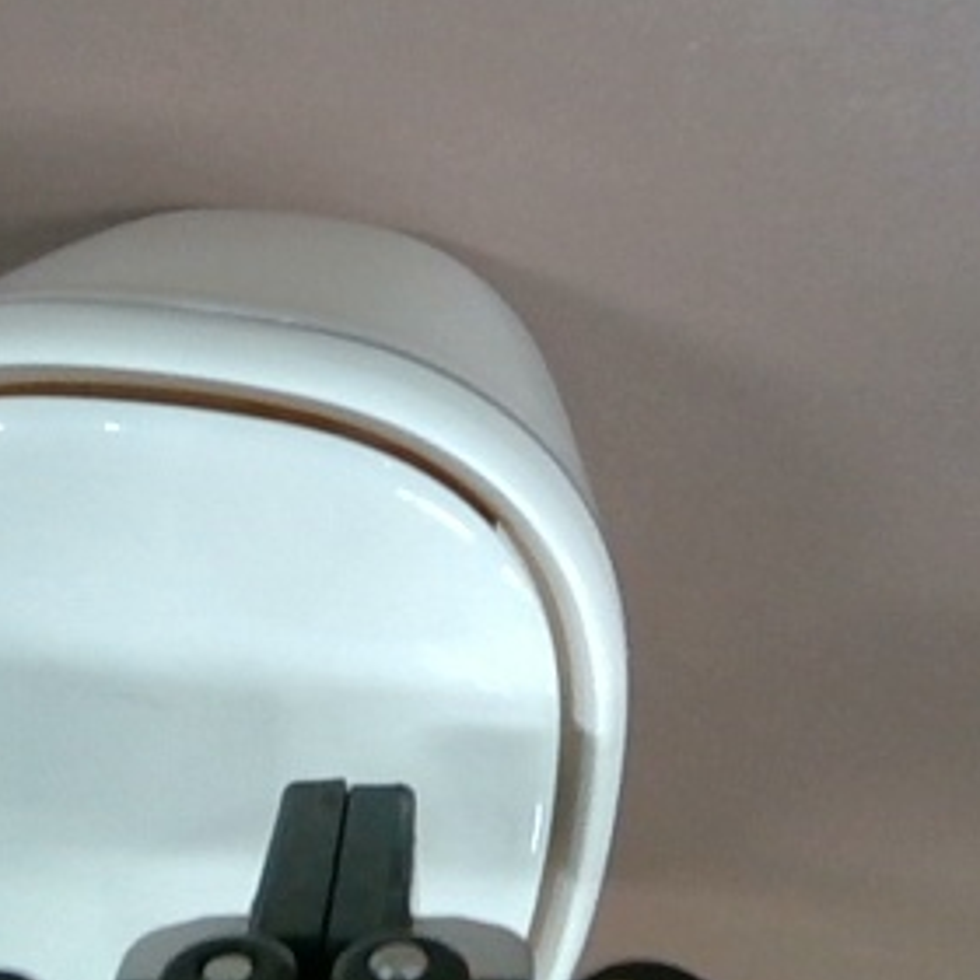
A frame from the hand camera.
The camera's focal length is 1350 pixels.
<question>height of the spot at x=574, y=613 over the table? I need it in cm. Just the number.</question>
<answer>13.3</answer>
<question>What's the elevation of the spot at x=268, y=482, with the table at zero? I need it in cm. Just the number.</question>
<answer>13.6</answer>
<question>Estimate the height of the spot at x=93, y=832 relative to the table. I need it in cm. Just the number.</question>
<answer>13.5</answer>
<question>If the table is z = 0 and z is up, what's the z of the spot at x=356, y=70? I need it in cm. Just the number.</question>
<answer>0.0</answer>
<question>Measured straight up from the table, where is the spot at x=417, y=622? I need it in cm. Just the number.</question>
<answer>13.5</answer>
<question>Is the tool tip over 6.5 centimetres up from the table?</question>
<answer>Yes.</answer>
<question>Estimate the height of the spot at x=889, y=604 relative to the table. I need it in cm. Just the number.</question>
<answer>0.0</answer>
